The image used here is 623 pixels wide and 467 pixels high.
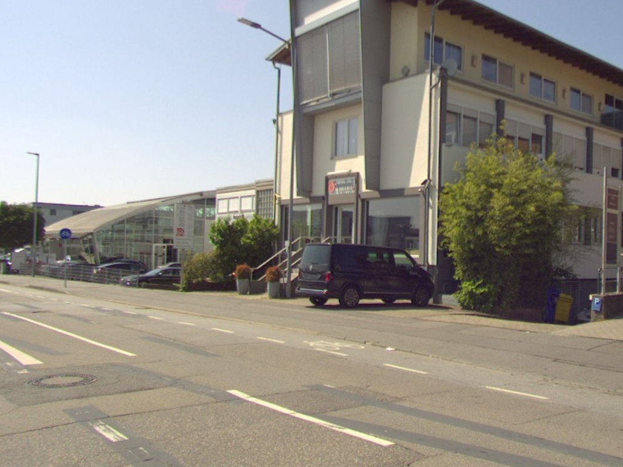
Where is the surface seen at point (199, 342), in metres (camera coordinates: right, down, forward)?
(-2.35, 2.27, 13.39)

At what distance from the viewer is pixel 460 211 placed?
20.0 meters

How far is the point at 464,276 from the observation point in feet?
66.1

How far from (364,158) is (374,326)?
10.6 meters

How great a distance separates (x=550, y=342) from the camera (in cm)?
1187

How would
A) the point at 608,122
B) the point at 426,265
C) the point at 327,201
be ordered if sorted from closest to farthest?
the point at 426,265 → the point at 327,201 → the point at 608,122

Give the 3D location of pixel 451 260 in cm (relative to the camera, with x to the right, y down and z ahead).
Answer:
(535, 100, 2269)

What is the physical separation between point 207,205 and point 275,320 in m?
57.7

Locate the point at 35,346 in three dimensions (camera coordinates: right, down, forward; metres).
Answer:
(-5.25, 2.12, 12.51)

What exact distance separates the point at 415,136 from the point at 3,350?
49.9 feet

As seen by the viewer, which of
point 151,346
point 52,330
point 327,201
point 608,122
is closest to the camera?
point 151,346

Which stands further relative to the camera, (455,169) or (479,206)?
(455,169)

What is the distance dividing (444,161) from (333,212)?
6411 millimetres

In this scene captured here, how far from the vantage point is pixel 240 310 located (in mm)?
21803

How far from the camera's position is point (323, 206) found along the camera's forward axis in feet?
88.4

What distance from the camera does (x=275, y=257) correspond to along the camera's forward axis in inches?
1193

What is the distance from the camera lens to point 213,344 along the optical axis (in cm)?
1300

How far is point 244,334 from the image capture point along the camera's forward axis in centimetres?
1571

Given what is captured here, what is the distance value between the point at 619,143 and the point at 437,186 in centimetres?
1409

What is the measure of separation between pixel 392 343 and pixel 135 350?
513 centimetres

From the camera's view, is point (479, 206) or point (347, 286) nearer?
point (347, 286)

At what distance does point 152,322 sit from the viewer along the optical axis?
19430 mm
